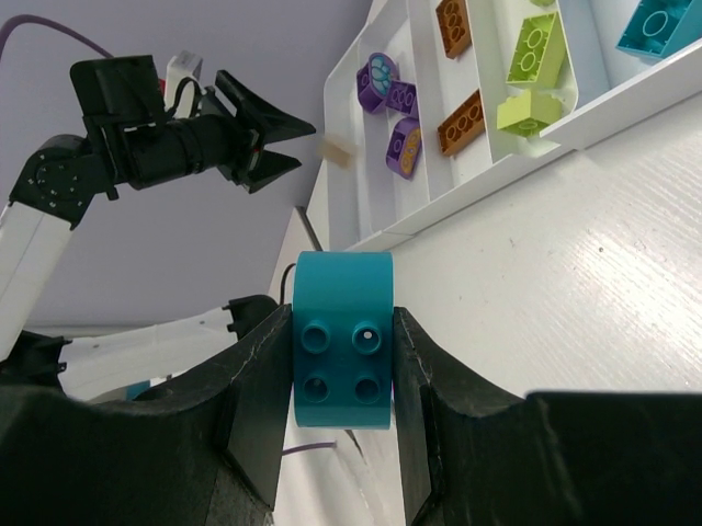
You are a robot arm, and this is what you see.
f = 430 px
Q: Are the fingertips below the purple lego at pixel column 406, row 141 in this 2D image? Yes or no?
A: Yes.
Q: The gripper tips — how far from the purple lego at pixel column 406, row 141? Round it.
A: About 13 in.
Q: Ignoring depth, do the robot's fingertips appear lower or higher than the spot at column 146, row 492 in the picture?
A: Higher.
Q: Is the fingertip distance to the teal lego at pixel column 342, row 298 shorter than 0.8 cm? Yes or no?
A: No.
